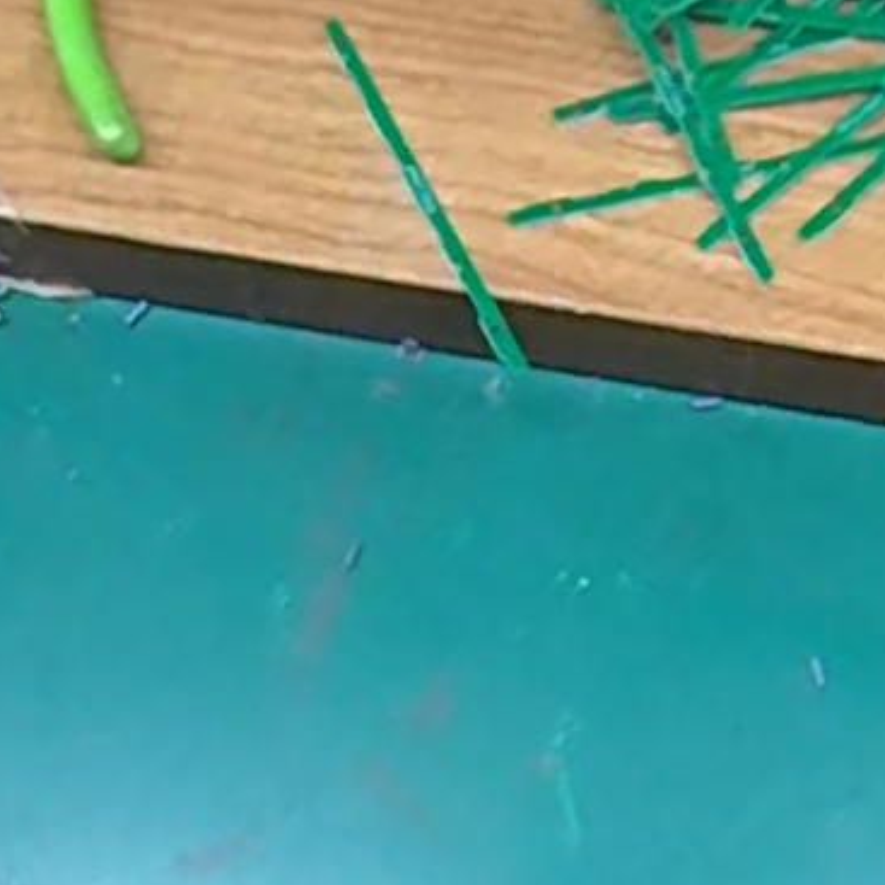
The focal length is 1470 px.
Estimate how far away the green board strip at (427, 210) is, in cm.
29.0
